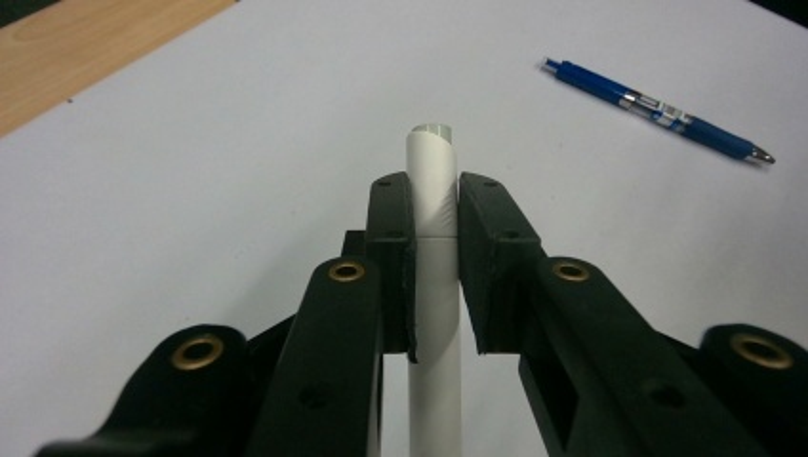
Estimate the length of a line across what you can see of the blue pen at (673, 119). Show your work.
Real size ~ 14.7 cm
Opposite edges: (545, 62), (771, 163)
Size in pixels = sqrt((771 - 545)**2 + (163 - 62)**2) = 248 px
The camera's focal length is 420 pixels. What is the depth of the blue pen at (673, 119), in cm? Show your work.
Distance = focal length * real size / size in pixels = 420 * 14.7 / 248 = 24.9 cm
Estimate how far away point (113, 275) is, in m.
0.181
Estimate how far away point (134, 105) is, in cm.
22.1
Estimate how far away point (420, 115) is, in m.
0.240
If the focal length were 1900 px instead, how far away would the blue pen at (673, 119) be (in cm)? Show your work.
Distance = focal length * real size / size in pixels = 1900 * 14.7 / 248 = 112.6 cm
